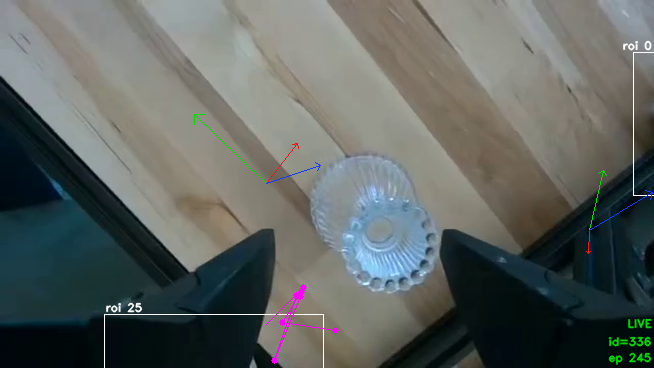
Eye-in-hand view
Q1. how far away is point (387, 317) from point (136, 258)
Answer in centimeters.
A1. 17.4 centimeters

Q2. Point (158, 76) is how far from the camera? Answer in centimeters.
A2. 20.7 centimeters

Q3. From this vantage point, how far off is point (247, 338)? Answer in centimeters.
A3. 8.1 centimeters

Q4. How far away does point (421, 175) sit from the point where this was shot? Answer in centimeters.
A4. 21.5 centimeters

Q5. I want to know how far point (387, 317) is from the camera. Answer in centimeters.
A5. 22.7 centimeters

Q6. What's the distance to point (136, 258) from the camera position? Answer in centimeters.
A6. 21.8 centimeters

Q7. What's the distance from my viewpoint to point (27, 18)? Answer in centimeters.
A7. 20.2 centimeters

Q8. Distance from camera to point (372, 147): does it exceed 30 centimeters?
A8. no

